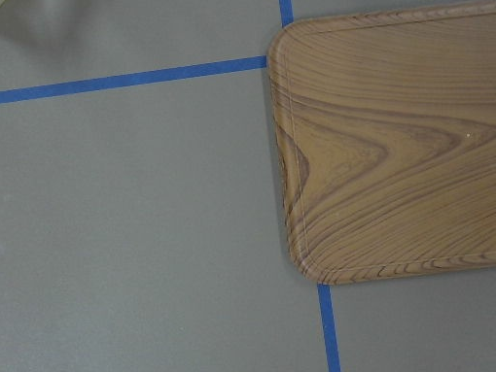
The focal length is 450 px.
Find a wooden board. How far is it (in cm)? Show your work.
Position in the image: (409, 109)
Edge pixels: (403, 11), (431, 272)
Size in pixels = sqrt((431 - 403)^2 + (272 - 11)^2) = 262 px
Real size ≈ 21.2 cm
Depth = focal length * real size / size in pixels = 450 * 21.2 / 262 = 36.4 cm
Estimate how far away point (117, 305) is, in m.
0.376
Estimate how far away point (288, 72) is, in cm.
36.6
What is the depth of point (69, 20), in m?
0.379
